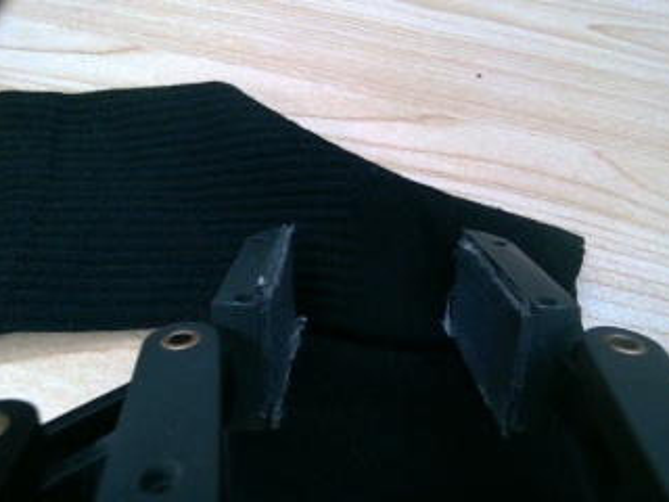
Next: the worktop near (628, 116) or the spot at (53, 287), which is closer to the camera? the spot at (53, 287)
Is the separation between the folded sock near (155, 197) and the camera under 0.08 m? no
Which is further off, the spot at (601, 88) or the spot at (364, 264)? the spot at (601, 88)
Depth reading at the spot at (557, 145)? 0.138 m
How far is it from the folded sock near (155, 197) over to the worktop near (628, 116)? 0.144 m
